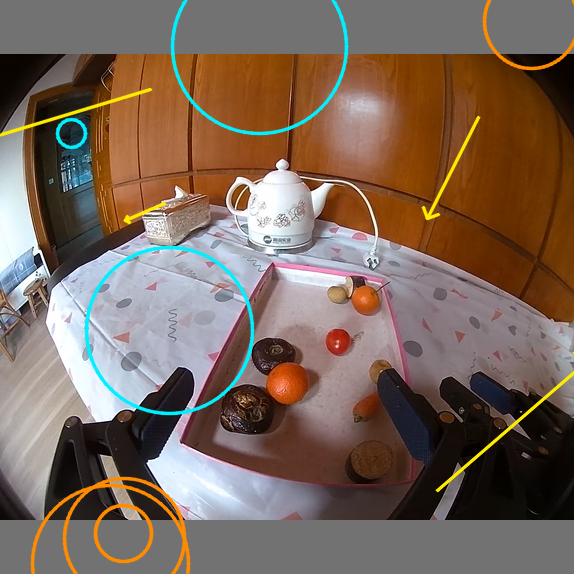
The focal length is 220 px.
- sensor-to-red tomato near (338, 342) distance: 23 centimeters
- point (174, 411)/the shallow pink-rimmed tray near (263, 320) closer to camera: Point (174, 411)
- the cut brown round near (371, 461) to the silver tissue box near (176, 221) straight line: 57 centimeters
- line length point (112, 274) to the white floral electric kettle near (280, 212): 39 centimeters
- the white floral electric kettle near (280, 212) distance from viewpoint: 40 centimeters
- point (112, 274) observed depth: 37 centimeters
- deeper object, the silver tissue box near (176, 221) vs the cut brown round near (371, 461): The silver tissue box
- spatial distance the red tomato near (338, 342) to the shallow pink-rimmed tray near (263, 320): 10 centimeters
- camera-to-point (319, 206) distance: 43 centimeters
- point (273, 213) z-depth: 40 centimeters
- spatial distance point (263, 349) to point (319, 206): 34 centimeters
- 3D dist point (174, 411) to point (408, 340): 29 centimeters
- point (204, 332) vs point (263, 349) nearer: Point (263, 349)
